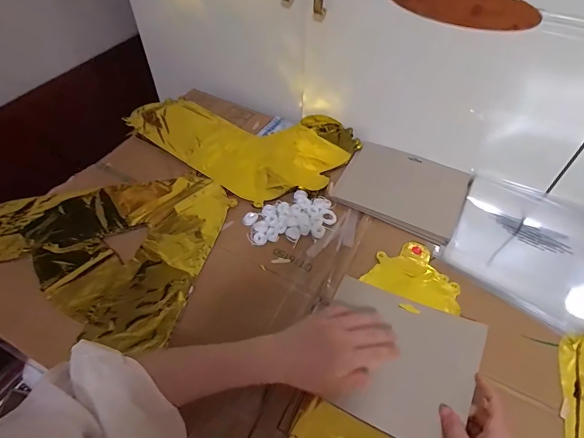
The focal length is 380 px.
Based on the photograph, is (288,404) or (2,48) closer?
(288,404)

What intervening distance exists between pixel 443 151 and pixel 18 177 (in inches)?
41.43

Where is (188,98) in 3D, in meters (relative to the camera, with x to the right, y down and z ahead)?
(-0.228, -0.266, 0.850)

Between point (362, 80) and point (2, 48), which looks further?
point (2, 48)

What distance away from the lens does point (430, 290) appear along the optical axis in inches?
21.64

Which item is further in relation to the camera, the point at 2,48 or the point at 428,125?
the point at 2,48

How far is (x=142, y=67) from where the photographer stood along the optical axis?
117.8 cm

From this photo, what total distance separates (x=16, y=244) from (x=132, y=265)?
7.43 inches

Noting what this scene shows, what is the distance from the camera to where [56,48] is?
1095 millimetres

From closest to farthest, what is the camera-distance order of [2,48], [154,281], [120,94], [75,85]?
[154,281] → [2,48] → [75,85] → [120,94]

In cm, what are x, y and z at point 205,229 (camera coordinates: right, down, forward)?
(-13.3, 1.6, 59.8)

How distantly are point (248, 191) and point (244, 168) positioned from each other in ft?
0.198

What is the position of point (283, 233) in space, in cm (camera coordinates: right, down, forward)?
(-1.3, 2.2, 59.8)

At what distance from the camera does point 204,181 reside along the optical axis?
0.662 metres

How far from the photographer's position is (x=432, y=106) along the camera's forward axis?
2.157 feet

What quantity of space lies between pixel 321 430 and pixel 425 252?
0.292 m

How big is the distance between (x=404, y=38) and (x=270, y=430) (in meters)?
0.594

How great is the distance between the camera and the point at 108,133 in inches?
46.79

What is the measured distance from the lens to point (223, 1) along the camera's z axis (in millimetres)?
810

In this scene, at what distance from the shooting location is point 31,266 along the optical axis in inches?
22.42

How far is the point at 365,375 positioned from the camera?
0.417 m

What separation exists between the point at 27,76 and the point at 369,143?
931 mm

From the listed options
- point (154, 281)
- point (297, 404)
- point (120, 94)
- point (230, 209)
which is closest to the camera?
point (297, 404)
